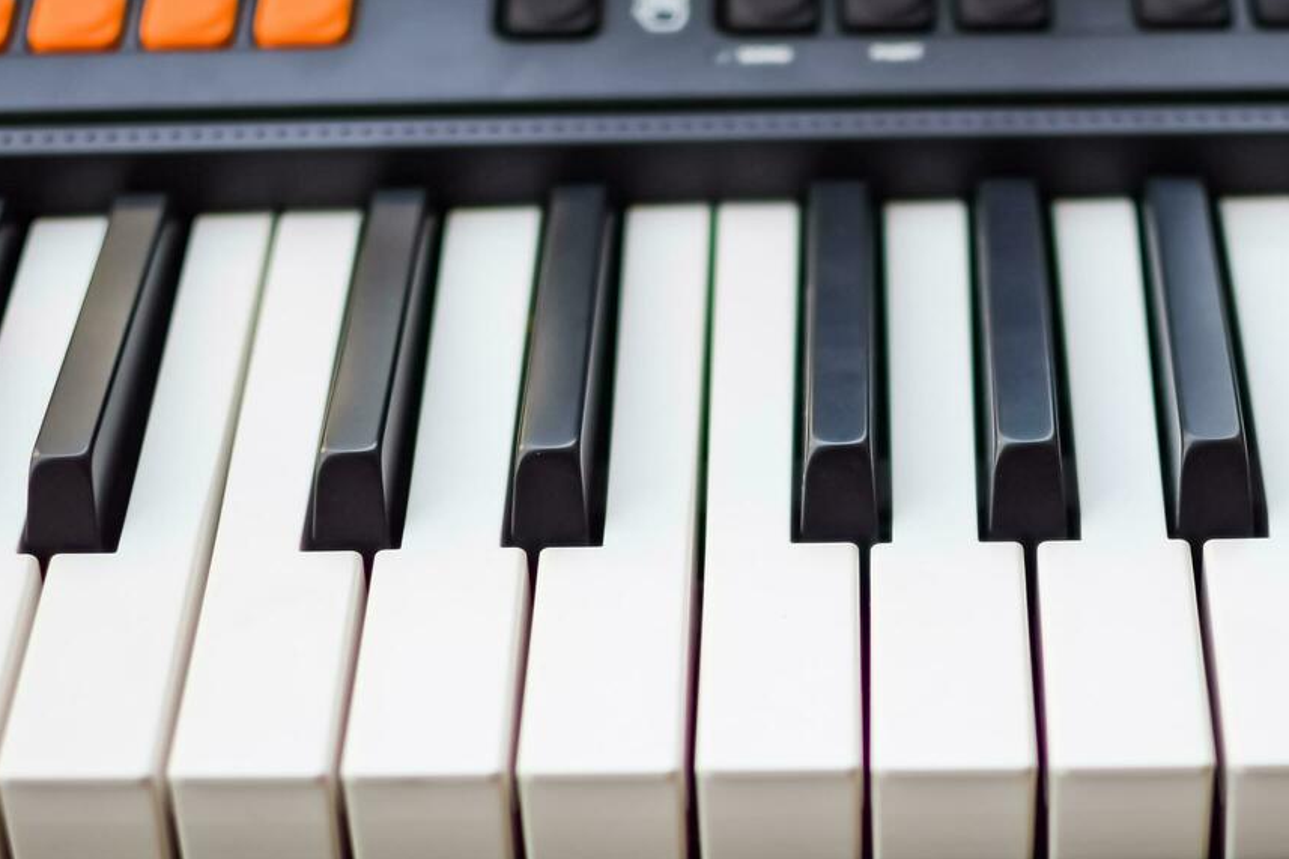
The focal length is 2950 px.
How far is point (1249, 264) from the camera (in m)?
0.44
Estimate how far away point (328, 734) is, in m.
0.38
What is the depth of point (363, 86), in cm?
45.4
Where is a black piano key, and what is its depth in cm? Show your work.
Position in the image: (375, 379)
Edge pixels: (349, 548), (405, 191)
Apparent size = √((405 - 349)² + (548 - 191)²) = 361 px
Actual size ≈ 5.1 cm
Distance = focal length · actual size / apparent size = 2950 · 5.1 / 361 = 41.7 cm
